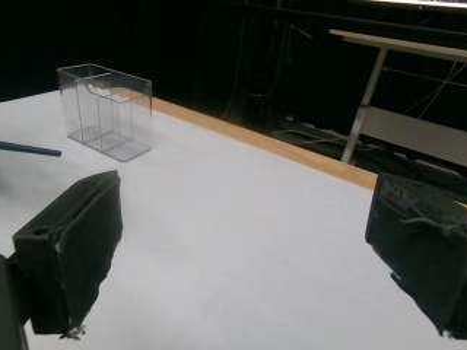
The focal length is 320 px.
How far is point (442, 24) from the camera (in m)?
1.47
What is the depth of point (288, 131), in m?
2.20
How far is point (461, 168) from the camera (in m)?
1.83
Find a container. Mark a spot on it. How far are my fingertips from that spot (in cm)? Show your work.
Where the fingertips would meet: at (237, 193), depth ≈ 11.2 cm
Container: at (104, 110), depth ≈ 40.3 cm
Ahead = object depth - fingertip depth = 40.3 - 11.2 = 29.1 cm
Right of the fingertips ≈ -14.7 cm
Down from the fingertips ≈ -8.9 cm
Straight-line distance = √(ahead² + right² + down²) = √(29.1² + (-14.7)² + (-8.9)²) = 33.8 cm
